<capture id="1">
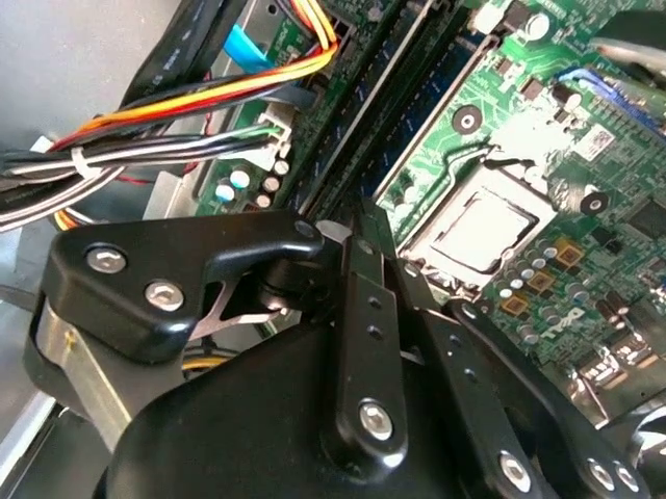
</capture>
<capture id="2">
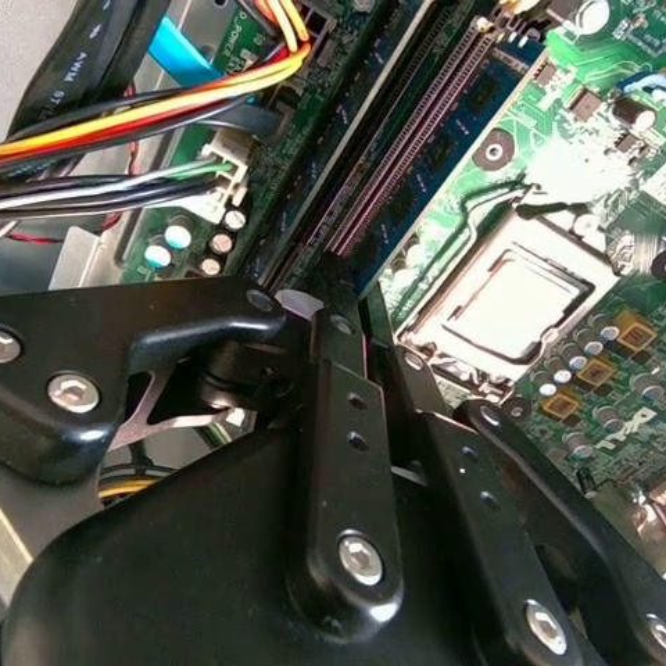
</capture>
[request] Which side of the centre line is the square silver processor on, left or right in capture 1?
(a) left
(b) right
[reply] b
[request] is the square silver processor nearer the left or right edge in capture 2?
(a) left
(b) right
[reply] b
